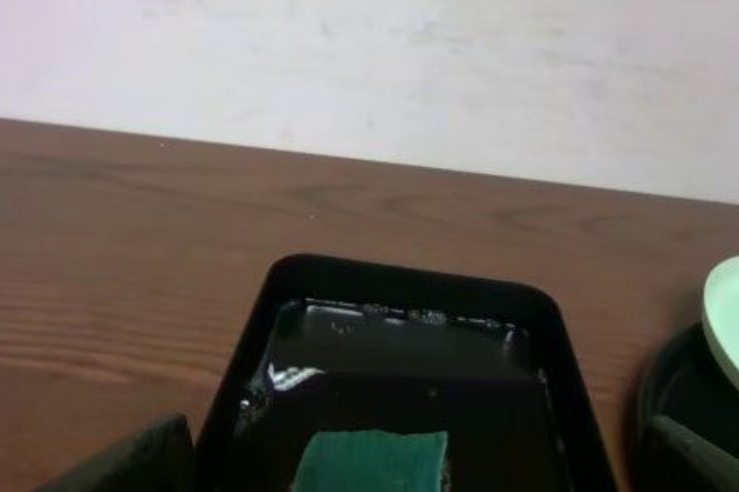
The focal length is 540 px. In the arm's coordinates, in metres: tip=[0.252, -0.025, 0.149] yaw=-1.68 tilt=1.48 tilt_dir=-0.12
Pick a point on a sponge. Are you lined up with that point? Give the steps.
Sponge: at (376, 486)
Going straight down, the gripper lands: below the image
Error right in the image ≈ 0.006 m
Error up in the image ≈ 0.097 m
Image right, in the arm's axes = (cos(yaw), sin(yaw)) = (cos(-1.68), sin(-1.68)) = (-0.109, -0.994)
Image up, in the arm's axes = (-sin(yaw), cos(yaw)) = (0.994, -0.109)
Move = error right * image right + error up * image up = 0.006 * (-0.109, -0.994) + 0.097 * (0.994, -0.109) = (0.096, -0.017) m
Goal = tip + move = (0.252, -0.025) + (0.096, -0.017) = (0.348, -0.042) m
Distance to move = sqrt(0.096^2 + (-0.017)^2) = 0.097 m
Lined up (within 0.02 m)? 0.097 >= 0.02, so no
